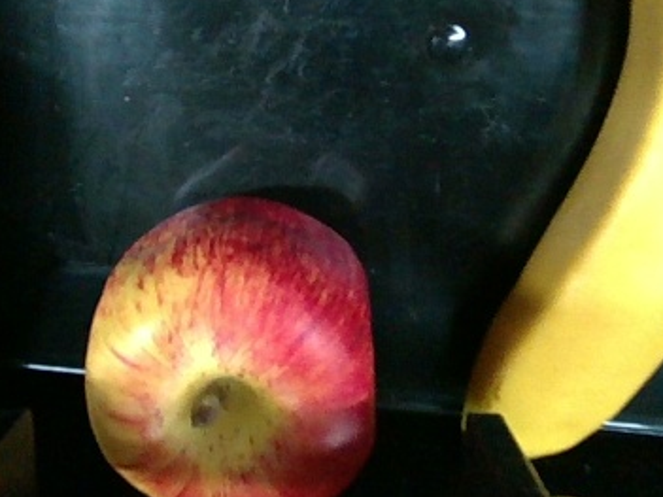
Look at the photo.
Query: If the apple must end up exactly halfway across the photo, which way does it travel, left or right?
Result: right
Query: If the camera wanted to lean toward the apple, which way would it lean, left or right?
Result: left
